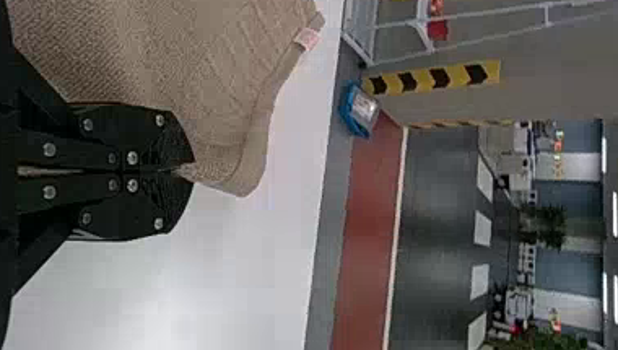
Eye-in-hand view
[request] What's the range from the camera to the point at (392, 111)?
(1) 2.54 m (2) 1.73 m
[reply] 1
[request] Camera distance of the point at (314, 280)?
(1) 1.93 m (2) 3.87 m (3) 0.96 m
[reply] 1
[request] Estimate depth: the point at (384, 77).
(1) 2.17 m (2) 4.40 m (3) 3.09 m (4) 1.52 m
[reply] 1
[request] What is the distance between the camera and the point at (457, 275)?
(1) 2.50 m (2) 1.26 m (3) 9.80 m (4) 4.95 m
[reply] 4
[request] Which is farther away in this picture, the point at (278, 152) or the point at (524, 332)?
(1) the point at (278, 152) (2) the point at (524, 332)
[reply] 2
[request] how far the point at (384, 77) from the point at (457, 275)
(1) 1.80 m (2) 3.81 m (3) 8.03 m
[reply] 2
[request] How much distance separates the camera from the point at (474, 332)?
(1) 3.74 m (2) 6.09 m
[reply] 2
